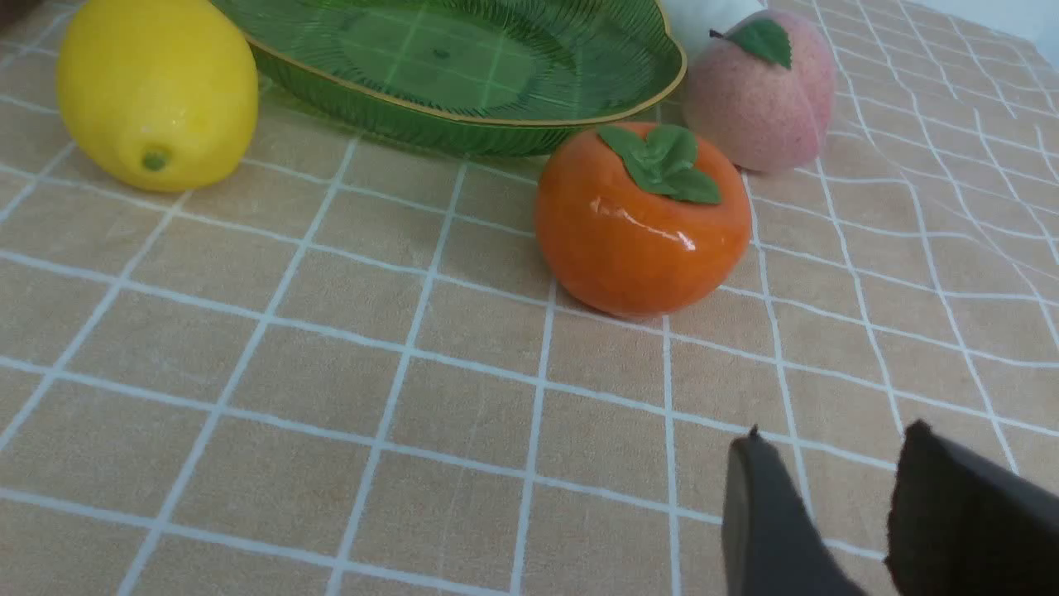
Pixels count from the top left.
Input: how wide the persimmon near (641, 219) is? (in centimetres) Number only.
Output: 8
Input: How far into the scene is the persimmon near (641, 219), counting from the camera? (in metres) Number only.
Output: 0.26
